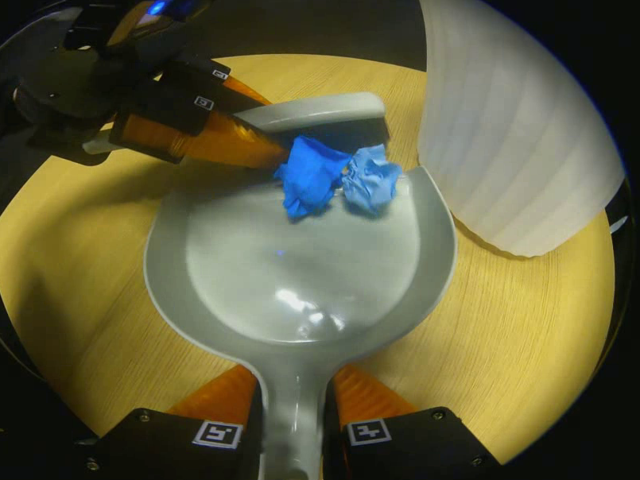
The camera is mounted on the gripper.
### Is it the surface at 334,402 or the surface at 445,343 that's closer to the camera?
the surface at 334,402

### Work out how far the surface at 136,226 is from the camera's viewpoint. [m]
0.251 meters

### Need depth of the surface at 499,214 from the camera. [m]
0.164 meters

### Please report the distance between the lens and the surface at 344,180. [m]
0.189 meters

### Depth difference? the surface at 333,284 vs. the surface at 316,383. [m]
0.064 meters

